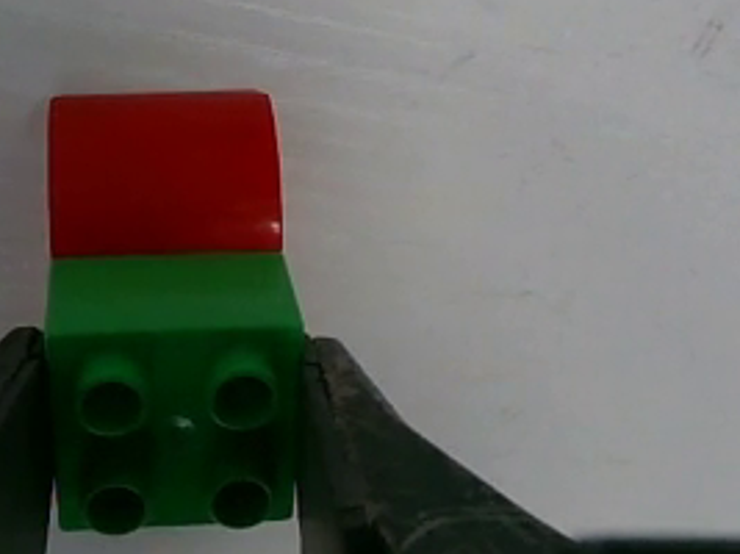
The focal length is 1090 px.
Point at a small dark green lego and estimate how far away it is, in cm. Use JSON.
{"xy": [173, 350], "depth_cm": 13.2}
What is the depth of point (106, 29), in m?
0.153
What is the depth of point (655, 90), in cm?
17.0
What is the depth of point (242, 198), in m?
0.148
